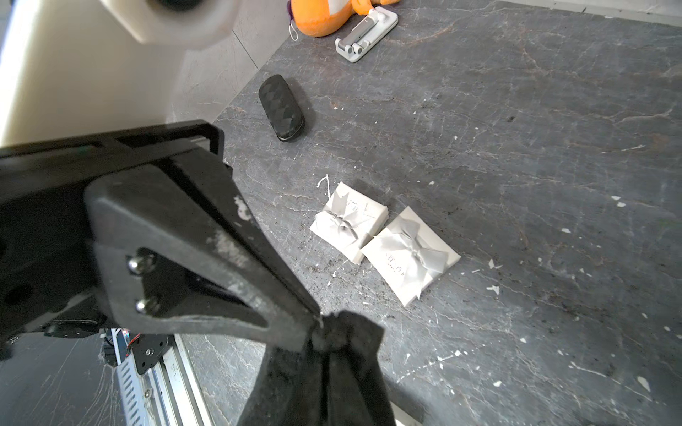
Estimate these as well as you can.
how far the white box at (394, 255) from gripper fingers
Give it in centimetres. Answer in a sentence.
The Euclidean distance from the gripper fingertips to the white box at (394, 255) is 17.6 centimetres.
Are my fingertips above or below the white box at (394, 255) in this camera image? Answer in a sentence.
In the camera image, the fingertips are below the white box at (394, 255).
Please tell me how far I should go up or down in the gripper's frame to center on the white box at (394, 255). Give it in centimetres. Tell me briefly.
Move the gripper 6.5 centimetres down.
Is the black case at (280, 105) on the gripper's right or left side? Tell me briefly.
The black case at (280, 105) lies to the gripper's left.
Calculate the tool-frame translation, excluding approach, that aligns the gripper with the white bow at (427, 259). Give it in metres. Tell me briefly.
Move 0.094 metres right and 0.059 metres down.
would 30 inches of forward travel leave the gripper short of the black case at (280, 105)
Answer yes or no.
No.
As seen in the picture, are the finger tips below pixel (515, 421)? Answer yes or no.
No.
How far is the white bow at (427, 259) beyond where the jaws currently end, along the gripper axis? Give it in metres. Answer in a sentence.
The forward distance from the fingertips along the tool axis to the white bow at (427, 259) is 0.136 metres.
